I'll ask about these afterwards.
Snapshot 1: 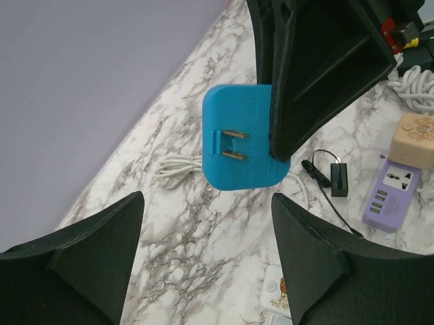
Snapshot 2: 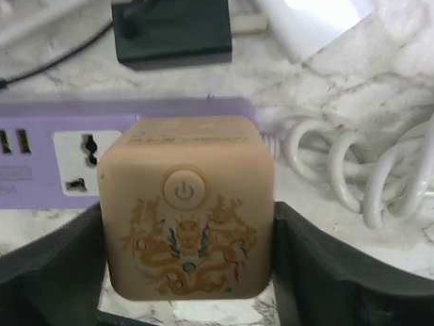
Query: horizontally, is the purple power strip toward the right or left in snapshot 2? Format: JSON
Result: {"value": "left"}
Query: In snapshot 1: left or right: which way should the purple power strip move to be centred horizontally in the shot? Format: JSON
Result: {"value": "left"}
